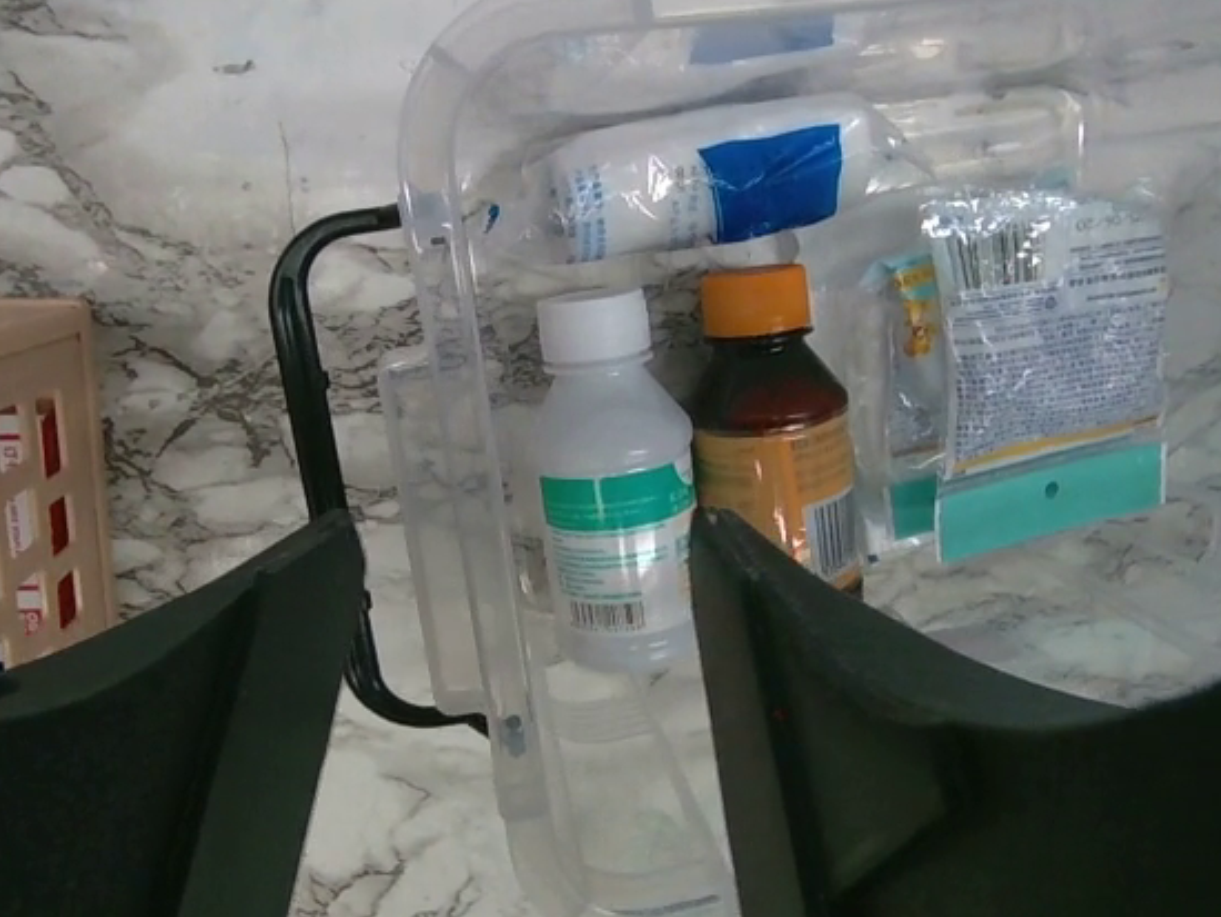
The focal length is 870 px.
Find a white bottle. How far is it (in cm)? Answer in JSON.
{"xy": [613, 502], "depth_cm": 22.1}
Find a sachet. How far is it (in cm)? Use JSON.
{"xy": [1046, 349], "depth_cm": 22.9}
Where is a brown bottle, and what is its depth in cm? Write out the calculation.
Location: (769, 427)
Opposite edges: (694, 441), (849, 427)
Span in pixels = sqrt((849 - 694)**2 + (441 - 427)**2) = 156 px
True span ~ 4.1 cm
Depth = focal length * true span / span in pixels = 870 * 4.1 / 156 = 22.9 cm
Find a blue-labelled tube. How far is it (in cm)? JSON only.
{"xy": [711, 185], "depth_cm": 22.1}
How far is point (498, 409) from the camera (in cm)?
26.0
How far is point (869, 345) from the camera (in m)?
0.25
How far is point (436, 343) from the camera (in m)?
0.25
